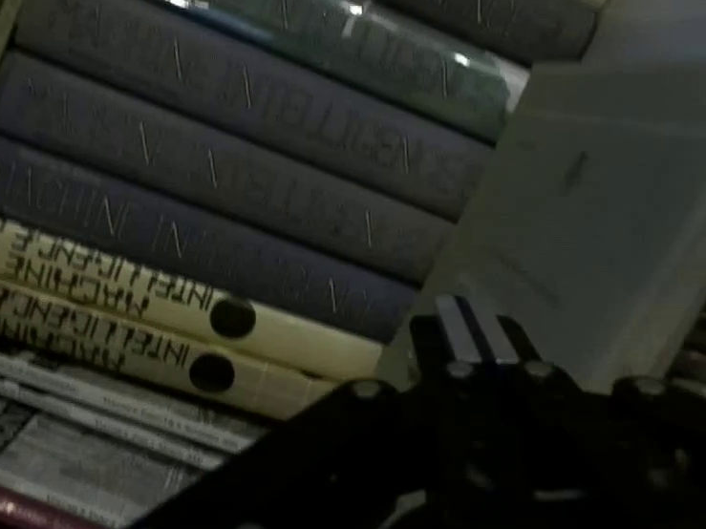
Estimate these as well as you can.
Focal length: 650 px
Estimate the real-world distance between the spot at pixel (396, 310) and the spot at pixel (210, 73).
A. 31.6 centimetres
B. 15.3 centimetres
B
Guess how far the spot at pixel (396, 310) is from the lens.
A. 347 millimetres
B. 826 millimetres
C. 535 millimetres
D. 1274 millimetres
A
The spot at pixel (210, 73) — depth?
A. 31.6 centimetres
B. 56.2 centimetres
A
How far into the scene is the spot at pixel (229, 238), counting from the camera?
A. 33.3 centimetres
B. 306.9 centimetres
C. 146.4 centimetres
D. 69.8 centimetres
A
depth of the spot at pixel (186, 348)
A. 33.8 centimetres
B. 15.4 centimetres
A
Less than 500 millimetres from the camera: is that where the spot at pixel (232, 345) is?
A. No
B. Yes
B
